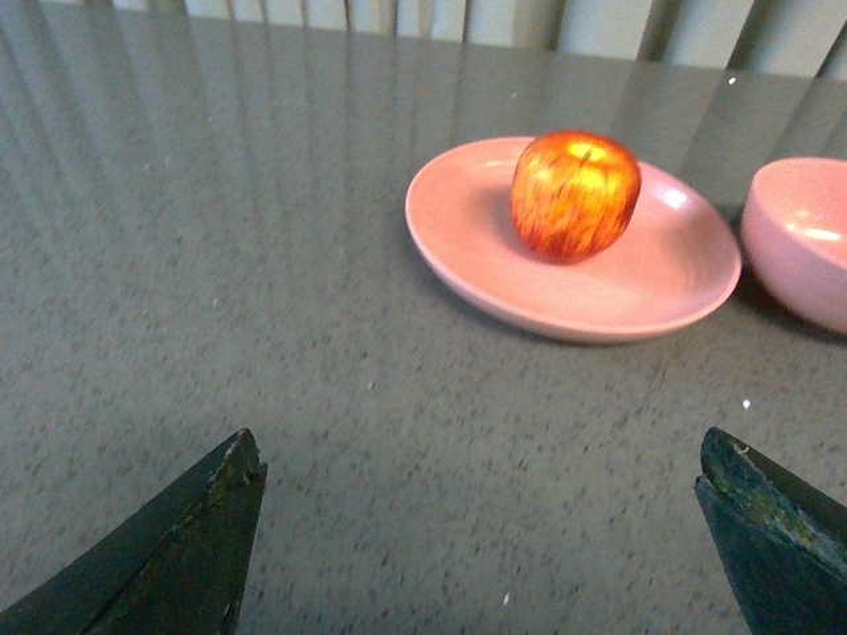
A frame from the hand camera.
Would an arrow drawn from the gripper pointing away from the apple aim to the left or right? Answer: left
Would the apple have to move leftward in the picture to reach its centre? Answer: yes
